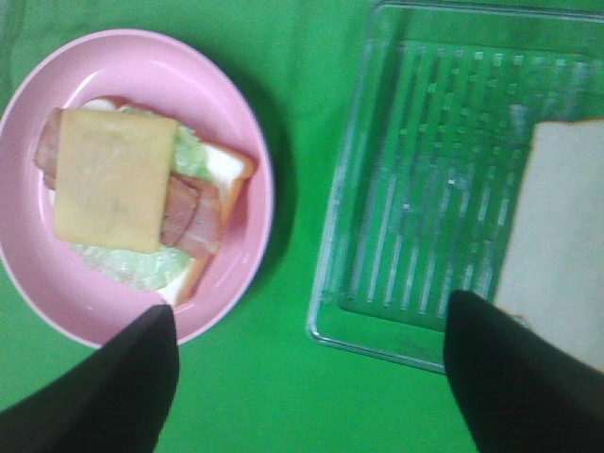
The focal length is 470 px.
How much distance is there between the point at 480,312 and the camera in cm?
10.4

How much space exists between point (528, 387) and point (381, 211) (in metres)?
0.22

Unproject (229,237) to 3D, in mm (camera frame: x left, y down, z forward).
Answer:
(49, 19, 319)

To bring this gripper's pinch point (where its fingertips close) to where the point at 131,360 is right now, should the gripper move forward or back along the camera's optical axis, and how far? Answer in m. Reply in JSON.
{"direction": "back", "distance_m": 0.030}

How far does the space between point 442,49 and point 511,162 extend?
0.256 feet

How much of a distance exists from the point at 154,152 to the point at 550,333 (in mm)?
239

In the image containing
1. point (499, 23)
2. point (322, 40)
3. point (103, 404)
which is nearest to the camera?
point (103, 404)

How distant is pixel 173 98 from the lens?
1.046 ft

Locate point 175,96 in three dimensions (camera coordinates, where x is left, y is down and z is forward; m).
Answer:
(0.086, -0.075, 0.318)

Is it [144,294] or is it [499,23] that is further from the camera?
[144,294]

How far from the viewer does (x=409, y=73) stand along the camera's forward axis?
0.29m

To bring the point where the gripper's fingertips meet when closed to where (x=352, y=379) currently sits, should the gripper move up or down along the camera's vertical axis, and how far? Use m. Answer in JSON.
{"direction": "down", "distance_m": 0.080}

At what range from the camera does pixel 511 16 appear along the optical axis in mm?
271

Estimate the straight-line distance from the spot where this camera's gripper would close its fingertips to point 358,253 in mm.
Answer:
185

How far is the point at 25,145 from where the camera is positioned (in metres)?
0.34

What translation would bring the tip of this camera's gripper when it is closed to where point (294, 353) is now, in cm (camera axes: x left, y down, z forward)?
(0.5, 6.5, 19.5)

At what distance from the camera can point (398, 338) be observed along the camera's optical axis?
298mm

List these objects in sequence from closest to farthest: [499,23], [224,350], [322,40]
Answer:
[499,23], [322,40], [224,350]

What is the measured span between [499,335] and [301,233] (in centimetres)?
21.9

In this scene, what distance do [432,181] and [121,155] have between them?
0.20 metres

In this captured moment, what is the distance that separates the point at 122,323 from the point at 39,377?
0.334 ft

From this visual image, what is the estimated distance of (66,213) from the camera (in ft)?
1.05

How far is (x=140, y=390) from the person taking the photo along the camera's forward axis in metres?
0.10

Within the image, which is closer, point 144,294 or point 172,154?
point 172,154

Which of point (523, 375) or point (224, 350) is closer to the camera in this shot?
point (523, 375)

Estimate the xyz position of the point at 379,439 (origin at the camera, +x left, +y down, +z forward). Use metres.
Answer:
(-0.050, 0.148, 0.305)

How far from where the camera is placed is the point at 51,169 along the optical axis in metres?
0.32
